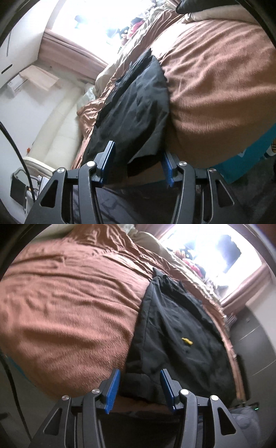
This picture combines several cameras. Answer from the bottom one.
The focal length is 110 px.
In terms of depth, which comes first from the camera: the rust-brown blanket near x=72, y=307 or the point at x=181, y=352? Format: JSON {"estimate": "rust-brown blanket near x=72, y=307"}
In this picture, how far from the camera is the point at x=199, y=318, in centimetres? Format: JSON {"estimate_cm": 38.3}
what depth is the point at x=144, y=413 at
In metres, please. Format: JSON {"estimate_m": 0.106}
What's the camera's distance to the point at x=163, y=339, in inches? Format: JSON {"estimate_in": 6.5}
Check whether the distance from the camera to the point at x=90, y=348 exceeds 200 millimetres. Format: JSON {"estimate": false}
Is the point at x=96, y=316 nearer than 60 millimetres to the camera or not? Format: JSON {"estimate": false}
